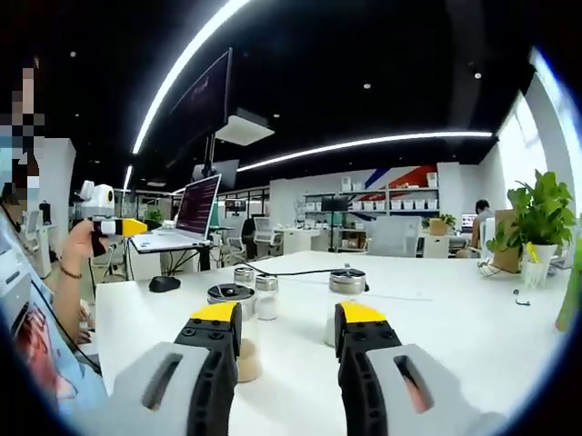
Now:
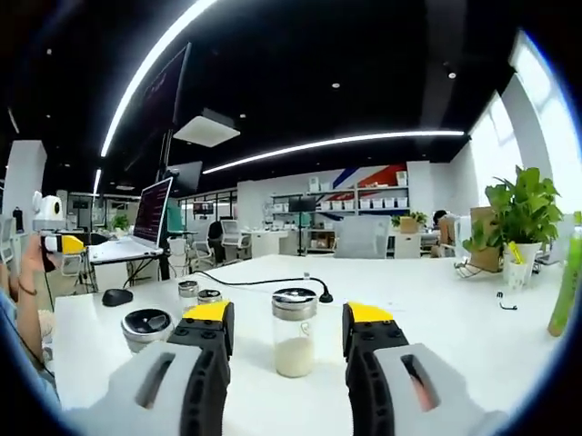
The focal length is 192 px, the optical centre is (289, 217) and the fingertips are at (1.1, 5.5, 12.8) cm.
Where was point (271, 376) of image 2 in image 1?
[320, 348]
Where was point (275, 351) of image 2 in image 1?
[327, 323]
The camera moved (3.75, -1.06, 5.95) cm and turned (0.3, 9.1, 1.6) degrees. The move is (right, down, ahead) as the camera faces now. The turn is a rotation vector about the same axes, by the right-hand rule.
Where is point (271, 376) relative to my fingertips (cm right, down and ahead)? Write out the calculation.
Same point in image 1: (320, 348)
Lens distortion: too large to triangulate
Depth by eye ≈ 19.2 cm
Right of the camera ≈ -2.4 cm
Down from the camera ≈ 21.4 cm
Offset = (right, down, depth) − fingertips = (-2.4, 21.4, 19.2) − (1.1, 5.5, 12.8) = (-3.5, 15.9, 6.4) cm
Would the fingertips close on that exact spot? no
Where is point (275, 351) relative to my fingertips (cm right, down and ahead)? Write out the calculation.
Same point in image 1: (327, 323)
Lens distortion: too large to triangulate
Depth by eye ≈ 21.0 cm
Right of the camera ≈ -1.7 cm
Down from the camera ≈ 17.9 cm
Offset = (right, down, depth) − fingertips = (-1.7, 17.9, 21.0) − (1.1, 5.5, 12.8) = (-2.8, 12.4, 8.2) cm
Would the fingertips close on that exact spot? no
